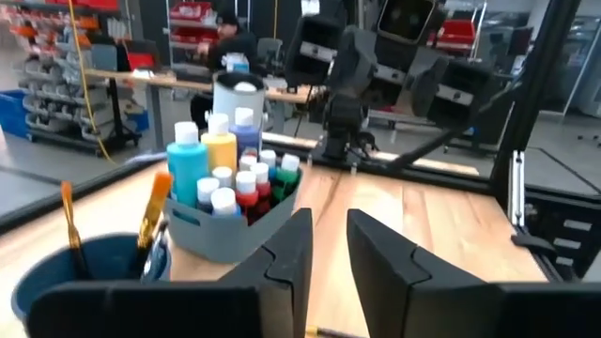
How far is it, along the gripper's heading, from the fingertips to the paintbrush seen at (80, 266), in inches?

3

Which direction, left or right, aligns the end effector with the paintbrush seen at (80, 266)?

left

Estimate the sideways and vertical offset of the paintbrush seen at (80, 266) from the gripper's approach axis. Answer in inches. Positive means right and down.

-7, 3

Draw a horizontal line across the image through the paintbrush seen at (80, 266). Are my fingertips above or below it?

above

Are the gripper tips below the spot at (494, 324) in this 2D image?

no

